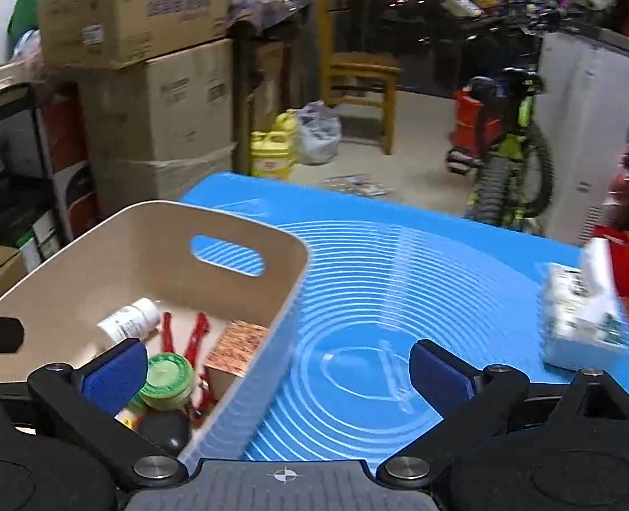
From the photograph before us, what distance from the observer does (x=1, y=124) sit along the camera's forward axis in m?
0.899

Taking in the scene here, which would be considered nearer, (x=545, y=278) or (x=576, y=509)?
(x=576, y=509)

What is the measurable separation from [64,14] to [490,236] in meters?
0.943

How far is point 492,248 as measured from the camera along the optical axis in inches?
22.86

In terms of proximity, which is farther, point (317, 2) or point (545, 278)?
point (317, 2)

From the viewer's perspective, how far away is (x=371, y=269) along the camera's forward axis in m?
0.524

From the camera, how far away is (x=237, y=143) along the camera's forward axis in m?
1.346

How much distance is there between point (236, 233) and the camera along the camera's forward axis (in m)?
0.387

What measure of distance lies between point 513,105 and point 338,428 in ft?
2.813

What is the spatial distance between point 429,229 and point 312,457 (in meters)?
0.393

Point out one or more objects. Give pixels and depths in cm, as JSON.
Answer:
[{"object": "white-and-blue patterned tissue pack", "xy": [579, 319], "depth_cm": 36.9}]

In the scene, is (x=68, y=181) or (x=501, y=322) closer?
(x=501, y=322)

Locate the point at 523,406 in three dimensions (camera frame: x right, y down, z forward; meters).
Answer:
(0.046, 0.033, 0.081)

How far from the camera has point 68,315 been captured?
336 millimetres

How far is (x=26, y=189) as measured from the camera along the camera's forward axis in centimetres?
92.9

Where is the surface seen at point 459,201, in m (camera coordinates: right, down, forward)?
(0.597, -0.219, 1.671)

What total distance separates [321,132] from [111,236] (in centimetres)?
153.3

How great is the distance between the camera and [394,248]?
1.853 ft
